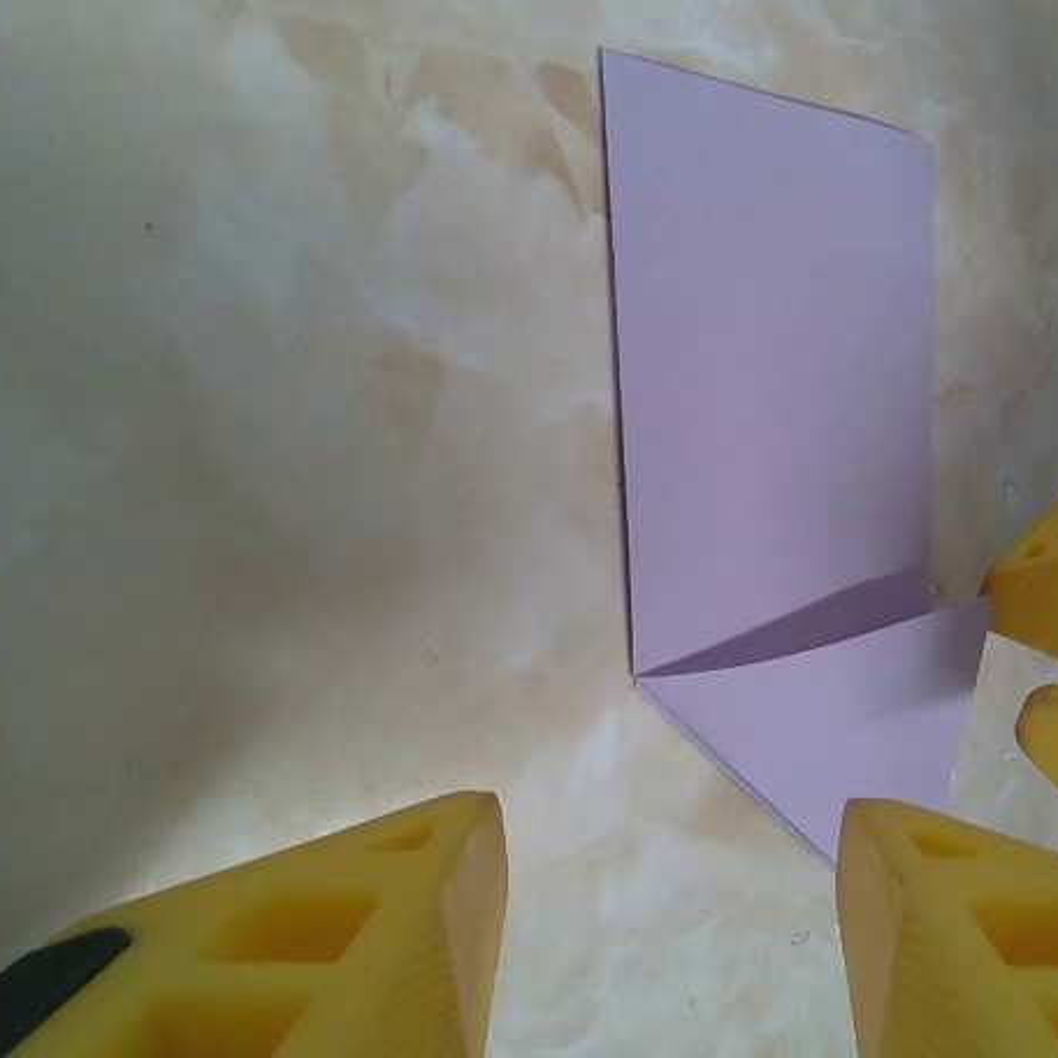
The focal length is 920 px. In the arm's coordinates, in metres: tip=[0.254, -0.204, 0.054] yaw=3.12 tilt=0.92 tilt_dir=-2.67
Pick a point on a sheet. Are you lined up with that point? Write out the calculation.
Sheet: pixel (773, 339)
Spot straight below the gripper: (434, 753)
Gap right in the picture ≈ 0.072 m
Gap up in the picture ≈ 0.061 m
Picture right, in the arm's axes = (cos(yaw), sin(yaw)) = (cos(3.12), sin(3.12)) = (-1.000, 0.022)
Picture up, in the arm's axes = (-sin(yaw), cos(yaw)) = (-0.022, -1.000)
Move = gap right × picture right + gap up × picture up = 0.072 × (-1.000, 0.022) + 0.061 × (-0.022, -1.000) = (-0.073, -0.059) m
New position = tip + move = (0.254, -0.204) + (-0.073, -0.059) = (0.181, -0.263) m
Distance to move = √((-0.073)² + (-0.059)²) = 0.094 m
Lined up (within 0.02 m)? 0.094 ≥ 0.02, so no
